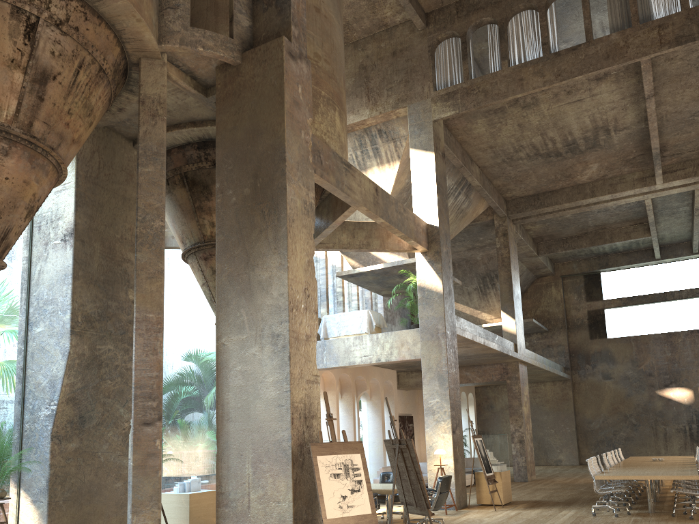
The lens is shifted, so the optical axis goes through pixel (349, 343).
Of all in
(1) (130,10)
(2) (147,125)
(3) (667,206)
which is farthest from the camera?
(3) (667,206)

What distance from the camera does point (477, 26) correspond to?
1385cm

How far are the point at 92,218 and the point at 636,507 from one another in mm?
11299

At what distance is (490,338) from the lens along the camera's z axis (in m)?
17.2

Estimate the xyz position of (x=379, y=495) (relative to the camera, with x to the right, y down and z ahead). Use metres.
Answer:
(0.56, 2.86, 11.27)

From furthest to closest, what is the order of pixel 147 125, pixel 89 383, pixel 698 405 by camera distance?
pixel 698 405, pixel 89 383, pixel 147 125

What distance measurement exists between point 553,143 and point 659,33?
479cm

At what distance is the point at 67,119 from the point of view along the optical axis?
6.85m

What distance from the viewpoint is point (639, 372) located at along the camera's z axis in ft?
86.4

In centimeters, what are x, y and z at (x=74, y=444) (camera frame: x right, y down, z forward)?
(-393, 145, 855)

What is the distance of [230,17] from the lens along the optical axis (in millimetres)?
7723

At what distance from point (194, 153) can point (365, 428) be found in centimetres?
5061

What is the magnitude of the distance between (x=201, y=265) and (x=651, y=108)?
35.8ft

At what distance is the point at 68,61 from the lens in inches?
259

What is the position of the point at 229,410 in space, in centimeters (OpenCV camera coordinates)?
(-142, 79, 707)

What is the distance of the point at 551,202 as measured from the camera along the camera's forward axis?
19651 mm

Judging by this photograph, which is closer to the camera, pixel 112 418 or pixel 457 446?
pixel 112 418

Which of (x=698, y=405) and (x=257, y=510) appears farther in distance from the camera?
(x=698, y=405)

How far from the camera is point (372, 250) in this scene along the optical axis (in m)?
13.4

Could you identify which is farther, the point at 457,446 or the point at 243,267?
the point at 457,446

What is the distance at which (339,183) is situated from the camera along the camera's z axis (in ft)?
33.2

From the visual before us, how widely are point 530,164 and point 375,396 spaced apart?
8.59 metres

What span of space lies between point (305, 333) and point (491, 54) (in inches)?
398
